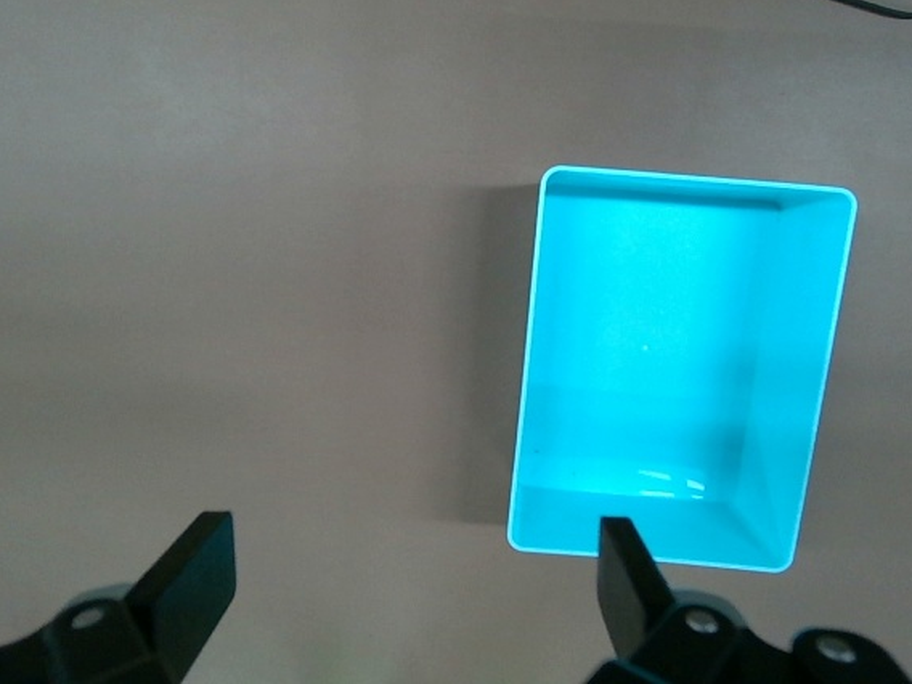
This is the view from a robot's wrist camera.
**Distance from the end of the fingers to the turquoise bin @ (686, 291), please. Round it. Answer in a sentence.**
That's about 45 centimeters.

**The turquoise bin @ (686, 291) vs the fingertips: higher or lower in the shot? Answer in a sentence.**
In the shot, the turquoise bin @ (686, 291) appears higher than the fingertips.

